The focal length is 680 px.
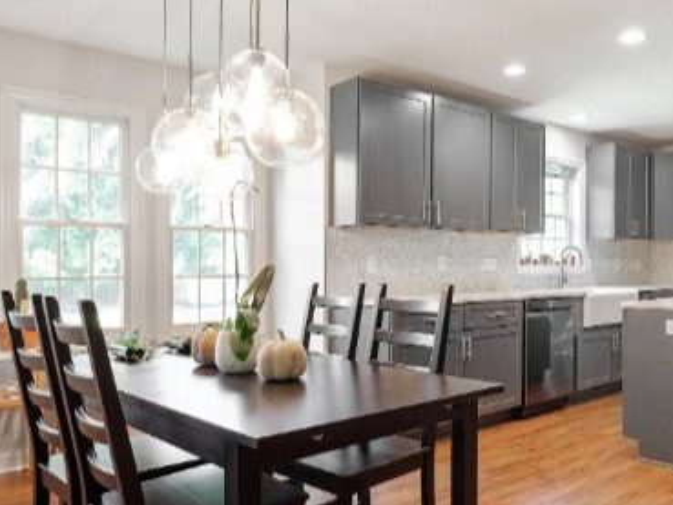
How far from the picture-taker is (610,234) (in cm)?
623

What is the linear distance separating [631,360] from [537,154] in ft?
7.74

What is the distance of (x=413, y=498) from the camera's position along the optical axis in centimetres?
318

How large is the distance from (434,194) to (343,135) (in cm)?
78

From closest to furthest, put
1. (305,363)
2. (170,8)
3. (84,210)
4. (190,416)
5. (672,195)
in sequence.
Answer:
1. (190,416)
2. (305,363)
3. (170,8)
4. (84,210)
5. (672,195)

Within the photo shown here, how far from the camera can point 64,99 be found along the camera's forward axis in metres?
4.33

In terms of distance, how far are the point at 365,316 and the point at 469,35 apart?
1836 mm

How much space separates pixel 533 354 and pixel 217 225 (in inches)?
95.6

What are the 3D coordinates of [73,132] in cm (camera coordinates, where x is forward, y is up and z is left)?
(444, 73, 155)

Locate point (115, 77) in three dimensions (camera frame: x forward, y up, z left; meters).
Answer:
(4.52, 1.09, 1.33)

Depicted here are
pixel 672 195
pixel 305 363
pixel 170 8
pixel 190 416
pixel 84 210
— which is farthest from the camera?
pixel 672 195

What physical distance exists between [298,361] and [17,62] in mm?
2901

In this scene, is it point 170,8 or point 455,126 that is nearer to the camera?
point 170,8

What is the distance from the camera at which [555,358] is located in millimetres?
4918

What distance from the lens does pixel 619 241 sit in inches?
267

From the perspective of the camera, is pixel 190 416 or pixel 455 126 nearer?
pixel 190 416

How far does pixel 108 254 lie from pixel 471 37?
2.60m

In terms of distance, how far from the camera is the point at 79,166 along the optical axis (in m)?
4.43

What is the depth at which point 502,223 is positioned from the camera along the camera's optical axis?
5.22 metres

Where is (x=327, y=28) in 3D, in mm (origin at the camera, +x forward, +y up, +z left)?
(3951, 1278, 22)

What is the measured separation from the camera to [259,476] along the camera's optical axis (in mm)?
1636

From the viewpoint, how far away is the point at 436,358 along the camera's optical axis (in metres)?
2.51

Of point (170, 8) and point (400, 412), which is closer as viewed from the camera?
point (400, 412)
